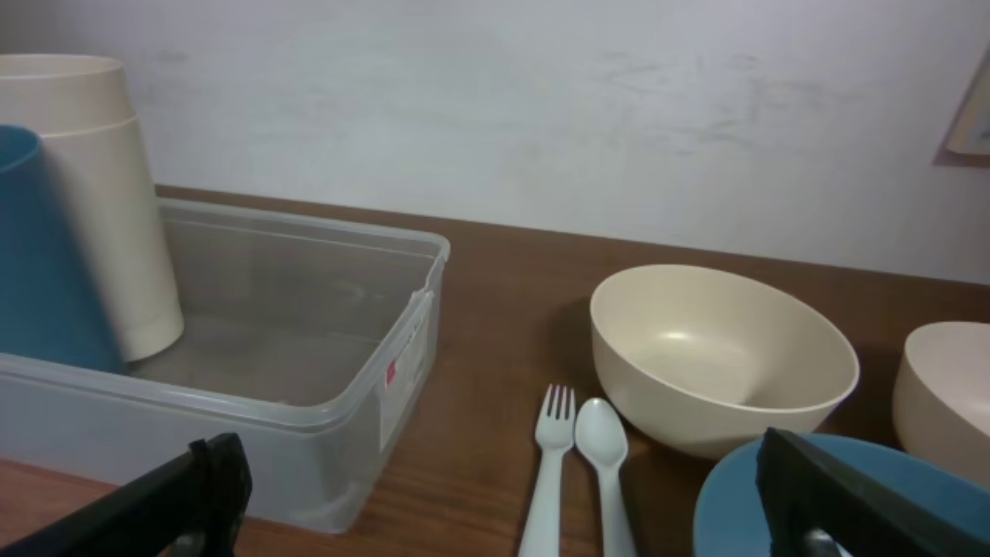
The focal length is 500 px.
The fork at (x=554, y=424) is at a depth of 0.329 metres.
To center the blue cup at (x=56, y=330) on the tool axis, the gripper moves 0.238 metres to the left and 0.068 metres down.
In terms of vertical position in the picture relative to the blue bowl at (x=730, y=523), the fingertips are further up.
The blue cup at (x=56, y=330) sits 0.295 metres from the gripper's fingertips.
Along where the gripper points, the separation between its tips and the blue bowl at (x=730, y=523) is 0.089 metres.
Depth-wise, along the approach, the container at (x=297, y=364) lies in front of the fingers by 0.246 metres.
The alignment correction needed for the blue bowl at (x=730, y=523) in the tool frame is 0.109 metres to the right and 0.126 metres down.
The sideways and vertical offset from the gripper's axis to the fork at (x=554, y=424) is 0.041 metres to the right and 0.154 metres down.
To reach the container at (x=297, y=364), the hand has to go left.
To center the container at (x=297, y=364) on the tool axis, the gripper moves 0.148 metres to the left and 0.148 metres down.
